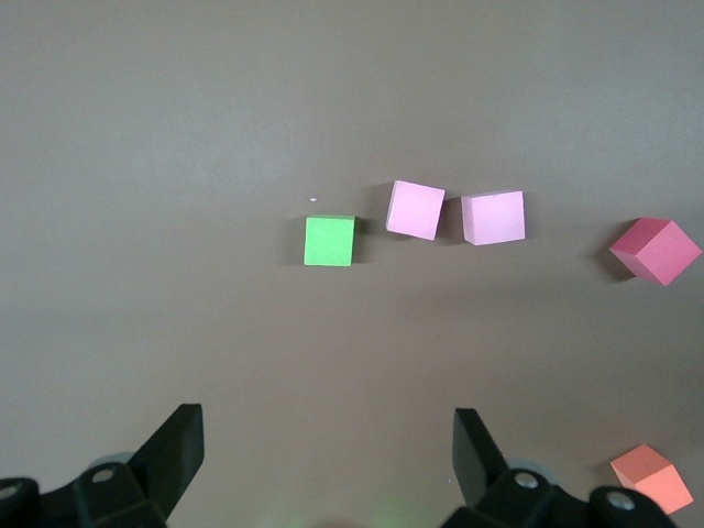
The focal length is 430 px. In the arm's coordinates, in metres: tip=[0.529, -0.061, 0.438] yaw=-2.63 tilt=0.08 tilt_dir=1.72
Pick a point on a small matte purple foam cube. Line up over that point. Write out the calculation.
Small matte purple foam cube: pixel (492, 215)
Where the gripper would land: (356, 263)
Error right in the image ≈ 0.169 m
Error up in the image ≈ 0.067 m
Image right, in the arm's axes = (cos(yaw), sin(yaw)) = (cos(-2.63), sin(-2.63)) = (-0.872, -0.490)
Image up, in the arm's axes = (-sin(yaw), cos(yaw)) = (0.490, -0.872)
Move = error right × image right + error up × image up = 0.169 × (-0.872, -0.490) + 0.067 × (0.490, -0.872) = (-0.115, -0.141) m
New position = tip + move = (0.529, -0.061) + (-0.115, -0.141) = (0.414, -0.202) m
Distance to move = √((-0.115)² + (-0.141)²) = 0.182 m
Lined up before moving (within 0.02 m)? 0.182 ≥ 0.02, so no
